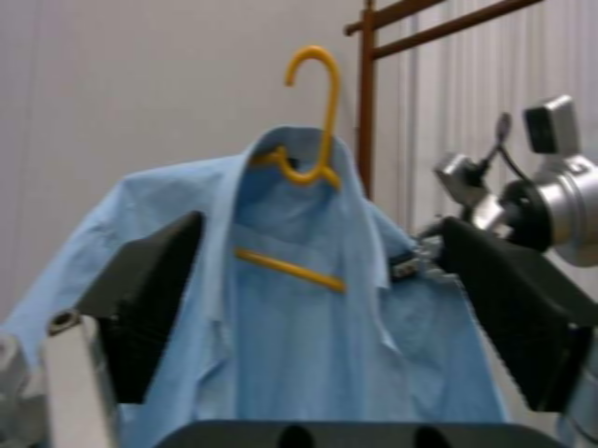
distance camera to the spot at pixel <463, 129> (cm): 103
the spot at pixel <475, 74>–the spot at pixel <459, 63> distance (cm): 6
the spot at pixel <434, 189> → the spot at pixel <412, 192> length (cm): 8
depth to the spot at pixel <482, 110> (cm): 101
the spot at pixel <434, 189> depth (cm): 108
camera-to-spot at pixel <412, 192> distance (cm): 111
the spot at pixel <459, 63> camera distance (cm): 104
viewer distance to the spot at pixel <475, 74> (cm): 104
